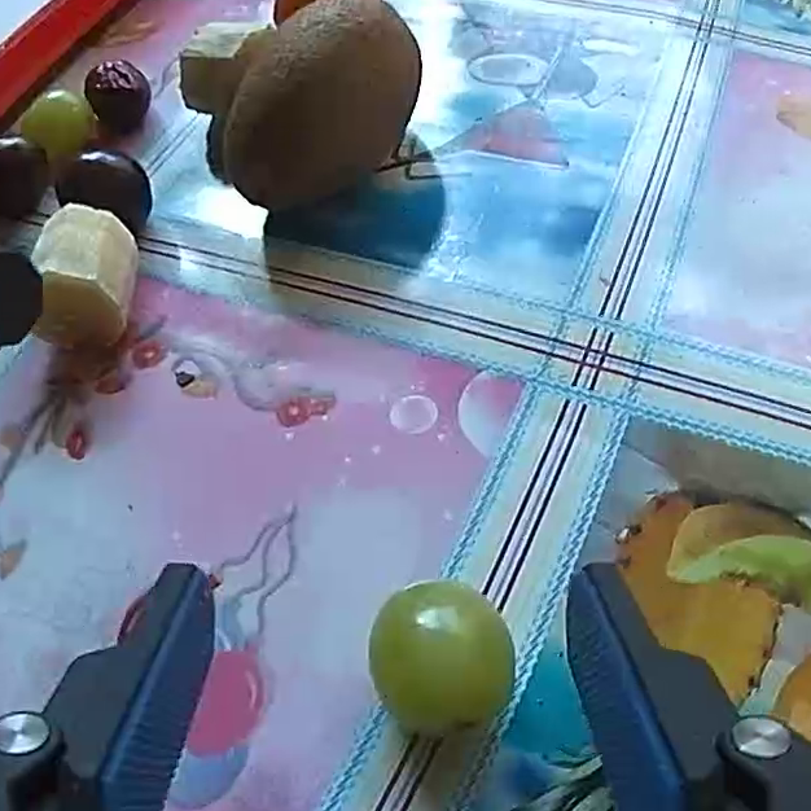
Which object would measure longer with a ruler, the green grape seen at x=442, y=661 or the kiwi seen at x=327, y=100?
kiwi
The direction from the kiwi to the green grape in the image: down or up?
down
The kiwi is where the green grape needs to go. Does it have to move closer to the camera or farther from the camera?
farther
